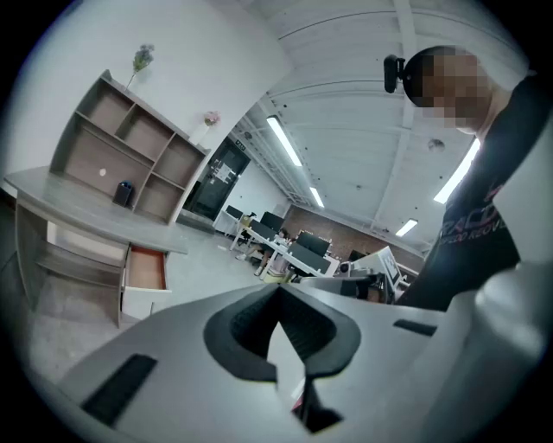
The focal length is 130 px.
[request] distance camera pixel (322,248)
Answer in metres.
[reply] 1.81 m from the camera.
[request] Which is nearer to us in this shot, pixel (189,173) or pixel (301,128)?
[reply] That's pixel (189,173).
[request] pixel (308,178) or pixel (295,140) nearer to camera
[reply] I'd say pixel (295,140).
